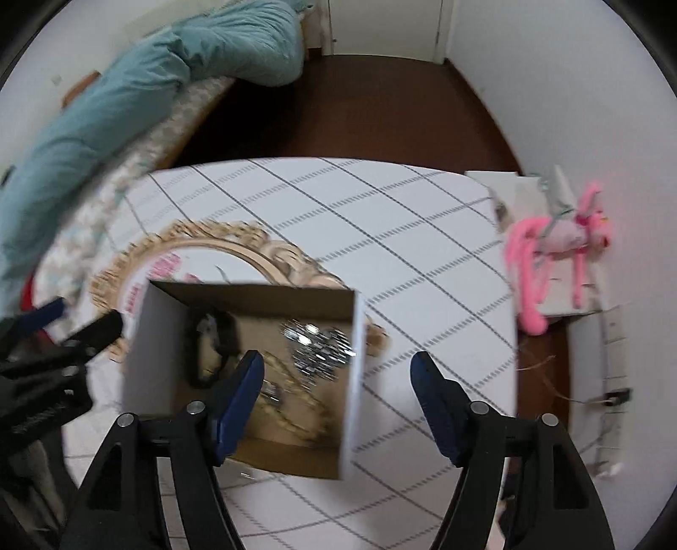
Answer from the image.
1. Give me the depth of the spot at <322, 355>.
About 21.7 cm.
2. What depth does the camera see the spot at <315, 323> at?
Looks like 22.8 cm.
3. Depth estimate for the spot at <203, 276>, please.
The spot at <203, 276> sits about 25.5 cm away.
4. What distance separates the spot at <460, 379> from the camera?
It's 20.6 cm away.
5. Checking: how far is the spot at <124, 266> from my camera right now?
About 26.8 cm from the camera.
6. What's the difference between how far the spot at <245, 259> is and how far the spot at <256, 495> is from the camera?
Estimated 8.7 cm.
